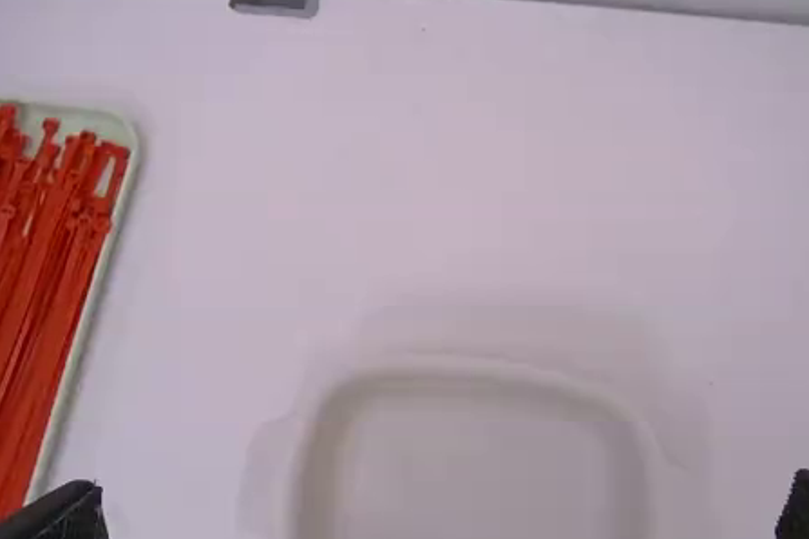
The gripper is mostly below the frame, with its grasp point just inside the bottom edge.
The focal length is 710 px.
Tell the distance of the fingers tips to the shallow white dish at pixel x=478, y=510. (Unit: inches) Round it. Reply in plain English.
The gap from the gripper tips to the shallow white dish at pixel x=478, y=510 is around 13 inches.
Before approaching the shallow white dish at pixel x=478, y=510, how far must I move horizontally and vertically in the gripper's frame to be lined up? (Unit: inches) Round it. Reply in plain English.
Aligning the claw with the shallow white dish at pixel x=478, y=510 in gripper coordinates takes 1 inch to the right and 9 inches down.
